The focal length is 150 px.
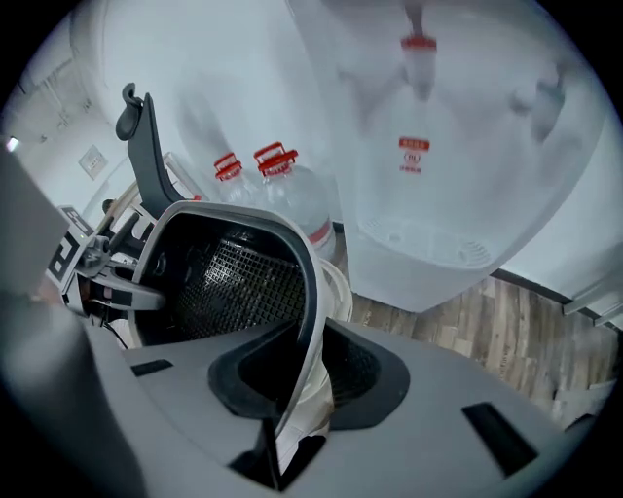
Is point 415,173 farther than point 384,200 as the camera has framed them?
No

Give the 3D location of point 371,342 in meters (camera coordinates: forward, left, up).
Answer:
(0.065, -0.030, -0.048)

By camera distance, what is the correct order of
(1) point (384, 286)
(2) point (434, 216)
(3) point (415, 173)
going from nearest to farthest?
(3) point (415, 173)
(2) point (434, 216)
(1) point (384, 286)

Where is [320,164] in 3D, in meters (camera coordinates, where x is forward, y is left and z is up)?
(0.475, -0.031, 0.295)

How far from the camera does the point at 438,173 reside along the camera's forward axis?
0.426ft

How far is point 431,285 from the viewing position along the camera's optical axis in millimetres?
260

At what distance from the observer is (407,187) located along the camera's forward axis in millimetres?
167

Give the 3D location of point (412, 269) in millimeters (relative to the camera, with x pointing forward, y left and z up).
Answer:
(257, -199, -42)

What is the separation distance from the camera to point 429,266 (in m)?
0.22

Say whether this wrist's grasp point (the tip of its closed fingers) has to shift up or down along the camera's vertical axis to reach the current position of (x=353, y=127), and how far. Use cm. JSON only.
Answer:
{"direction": "up", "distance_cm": 18.2}

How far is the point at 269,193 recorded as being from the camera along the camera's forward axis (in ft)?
1.39

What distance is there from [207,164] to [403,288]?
1.22 m

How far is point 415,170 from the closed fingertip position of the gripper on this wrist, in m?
0.20

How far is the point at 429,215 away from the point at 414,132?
0.12 m

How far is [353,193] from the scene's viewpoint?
19.9 cm

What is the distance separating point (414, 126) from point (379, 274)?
31.2 cm

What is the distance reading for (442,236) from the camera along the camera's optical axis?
0.587 feet

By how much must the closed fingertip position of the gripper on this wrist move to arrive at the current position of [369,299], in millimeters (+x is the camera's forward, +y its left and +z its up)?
(460, -244, -156)

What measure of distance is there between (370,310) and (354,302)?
0.07 m

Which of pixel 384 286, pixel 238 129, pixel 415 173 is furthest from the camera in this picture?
pixel 238 129

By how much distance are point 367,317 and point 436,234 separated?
46.0 centimetres

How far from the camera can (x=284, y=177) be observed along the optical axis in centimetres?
39.3

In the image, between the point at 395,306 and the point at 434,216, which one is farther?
the point at 395,306

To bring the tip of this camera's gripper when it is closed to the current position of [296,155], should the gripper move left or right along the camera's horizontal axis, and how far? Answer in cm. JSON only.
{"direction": "left", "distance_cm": 3.1}

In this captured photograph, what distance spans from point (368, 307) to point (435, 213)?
0.48 m

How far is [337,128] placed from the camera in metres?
0.13

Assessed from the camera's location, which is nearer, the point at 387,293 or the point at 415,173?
the point at 415,173
